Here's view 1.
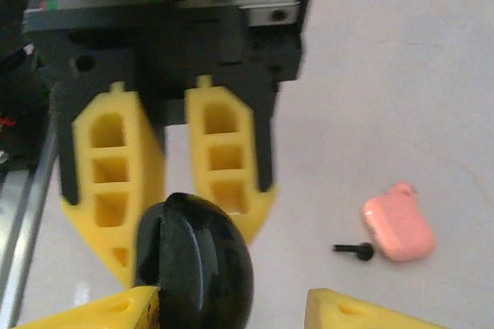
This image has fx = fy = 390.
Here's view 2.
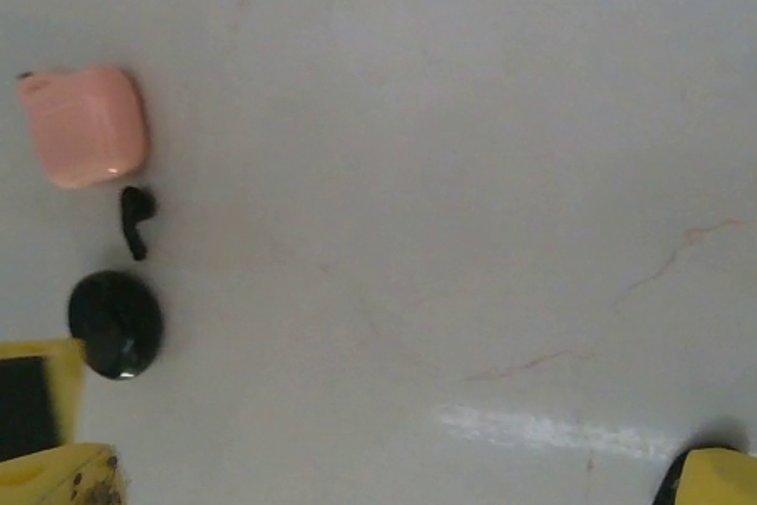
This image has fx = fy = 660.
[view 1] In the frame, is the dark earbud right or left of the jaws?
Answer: right
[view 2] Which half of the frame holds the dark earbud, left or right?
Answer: left
